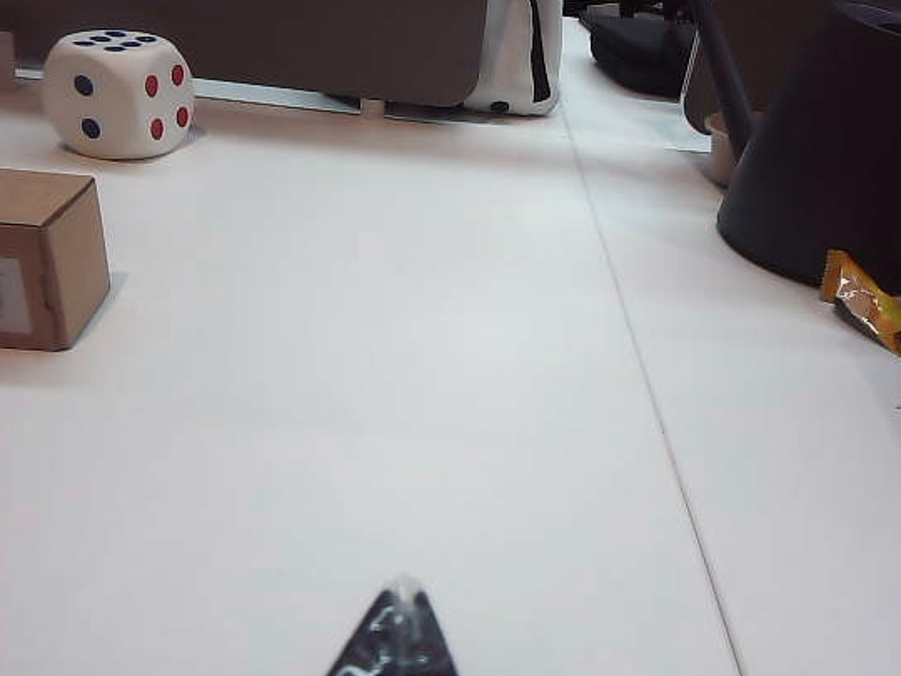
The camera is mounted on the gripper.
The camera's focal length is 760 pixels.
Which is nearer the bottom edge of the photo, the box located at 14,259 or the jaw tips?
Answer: The jaw tips.
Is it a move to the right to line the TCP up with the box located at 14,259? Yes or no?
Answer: No.
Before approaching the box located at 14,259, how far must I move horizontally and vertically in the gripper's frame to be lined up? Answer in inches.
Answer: 8 in to the left; 3 in down.
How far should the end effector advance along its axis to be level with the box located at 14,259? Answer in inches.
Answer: ~10 in.
